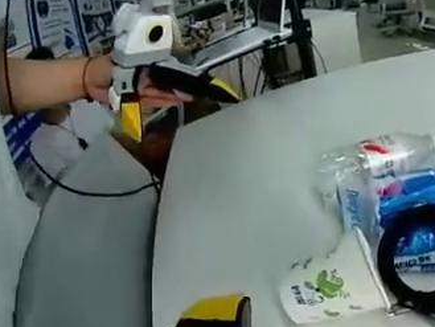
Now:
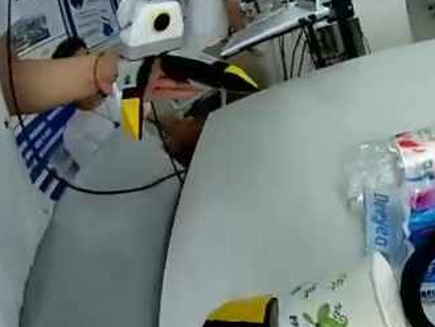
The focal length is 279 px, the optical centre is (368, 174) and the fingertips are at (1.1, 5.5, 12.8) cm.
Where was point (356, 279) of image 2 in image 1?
[347, 248]
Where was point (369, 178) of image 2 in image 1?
[340, 177]
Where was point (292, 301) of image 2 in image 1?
[293, 273]
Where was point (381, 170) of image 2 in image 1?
[350, 170]
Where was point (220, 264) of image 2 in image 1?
[207, 259]
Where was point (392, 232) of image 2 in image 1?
[364, 219]
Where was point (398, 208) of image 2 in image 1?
[368, 199]
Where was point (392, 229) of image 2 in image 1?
[364, 217]
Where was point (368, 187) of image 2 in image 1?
[340, 185]
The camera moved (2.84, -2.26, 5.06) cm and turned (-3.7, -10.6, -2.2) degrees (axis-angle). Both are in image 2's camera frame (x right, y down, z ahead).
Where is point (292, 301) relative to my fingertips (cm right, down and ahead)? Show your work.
In image 1: (293, 273)
Lens distortion: too large to triangulate
Depth by eye ≈ 17.4 cm
Right of the camera ≈ -5.3 cm
Down from the camera ≈ 8.8 cm
From the fingertips = (right, down, depth) − fingertips = (-5.3, 8.8, 17.4) − (1.1, 5.5, 12.8) = (-6.4, 3.3, 4.6) cm
Would the fingertips close on that exact spot? no
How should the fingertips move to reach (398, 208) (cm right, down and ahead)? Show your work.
In image 1: (368, 199)
Lens distortion: small
Without the rotation = (368, 199) rotated by (3.7, 10.6, 2.2) degrees = (419, 182)
Shift in y = 182 − 208 = -26 px
Pixels from centre = 182 − 174 = 8 px
Depth = (focal length × move down − pixels from centre × move ahead) ÷ shift = (279 × (-2.26) − 8 × 5.06) ÷ (-26) = (-630.54 − 40.48) ÷ (-26) = -671.02 ÷ (-26) = 25.8 cm
Right of the camera = (x − centre x) × depth ÷ focal length = (398 − 368) × 25.8 ÷ 279 = 2.8 cm
Down from the camera = (y − centre y) × depth ÷ focal length = (208 − 174) × 25.8 ÷ 279 = 3.1 cm
From the fingertips = (right, down, depth) − fingertips = (2.8, 3.1, 25.8) − (1.1, 5.5, 12.8) = (1.7, -2.4, 13.0) cm
Would the fingertips close on that exact spot? no
